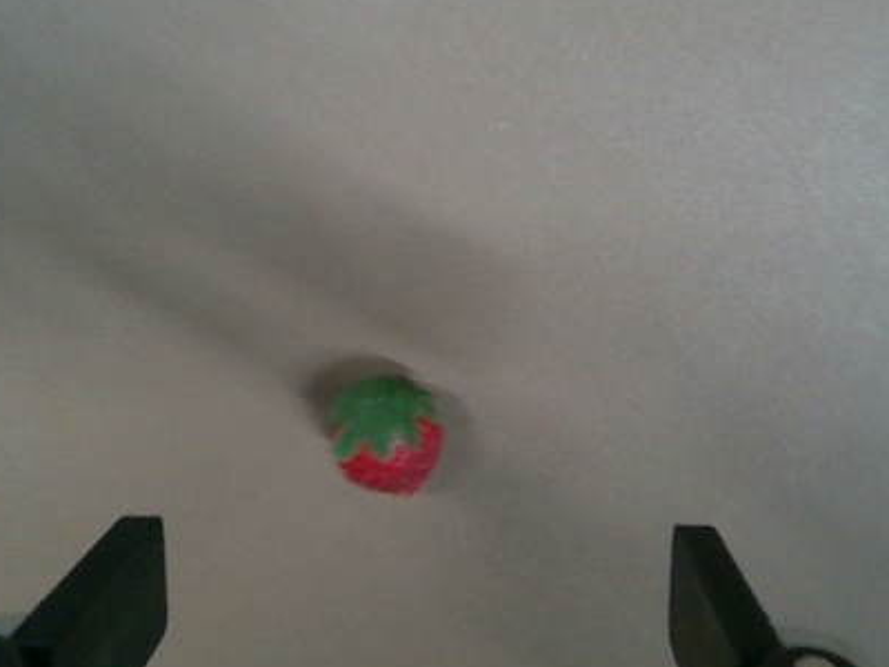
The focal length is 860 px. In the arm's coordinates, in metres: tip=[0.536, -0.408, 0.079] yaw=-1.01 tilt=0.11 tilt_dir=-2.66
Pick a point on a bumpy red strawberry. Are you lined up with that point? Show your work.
Bumpy red strawberry: at (385, 416)
Going straight down, the gripper lands at: (438, 416)
Error right in the image ≈ -0.014 m
Error up in the image ≈ 0.003 m
Image right, in the arm's axes = (cos(yaw), sin(yaw)) = (cos(-1.01), sin(-1.01)) = (0.532, -0.847)
Image up, in the arm's axes = (-sin(yaw), cos(yaw)) = (0.847, 0.532)
Move = error right × image right + error up × image up = -0.014 × (0.532, -0.847) + 0.003 × (0.847, 0.532) = (-0.005, 0.013) m
Goal = tip + move = (0.536, -0.408) + (-0.005, 0.013) = (0.531, -0.395) m
Length of the move = √((-0.005)² + 0.013²) = 0.014 m
Lined up (within 0.02 m)? 0.014 < 0.02, so yes
